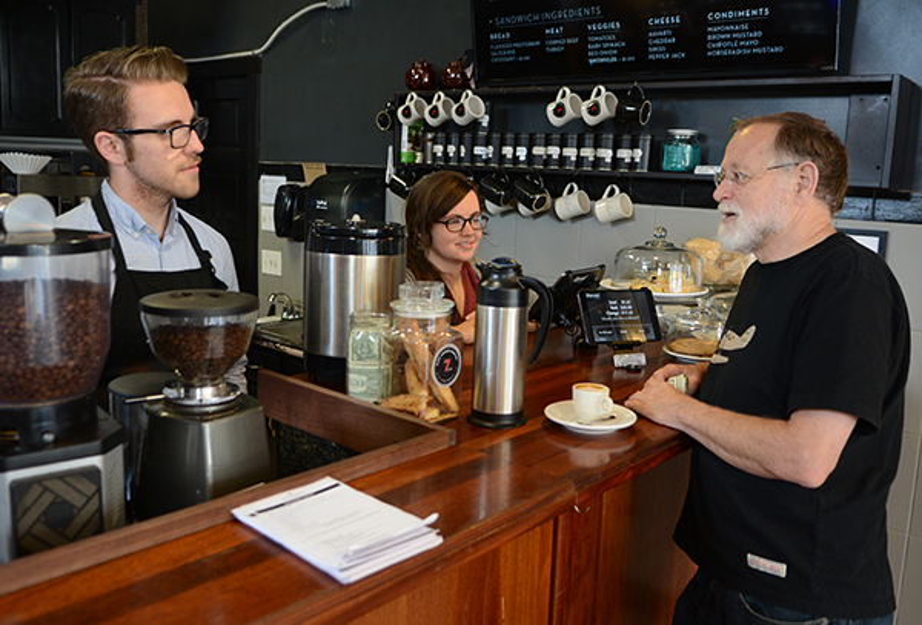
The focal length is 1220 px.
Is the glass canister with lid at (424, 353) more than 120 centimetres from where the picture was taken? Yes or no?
Yes
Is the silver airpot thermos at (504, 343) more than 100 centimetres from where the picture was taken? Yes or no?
Yes
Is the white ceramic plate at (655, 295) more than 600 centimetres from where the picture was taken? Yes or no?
No
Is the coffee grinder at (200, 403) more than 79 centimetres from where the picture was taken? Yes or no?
Yes
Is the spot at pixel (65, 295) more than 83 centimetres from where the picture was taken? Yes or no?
Yes
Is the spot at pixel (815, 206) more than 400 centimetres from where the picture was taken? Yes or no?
No
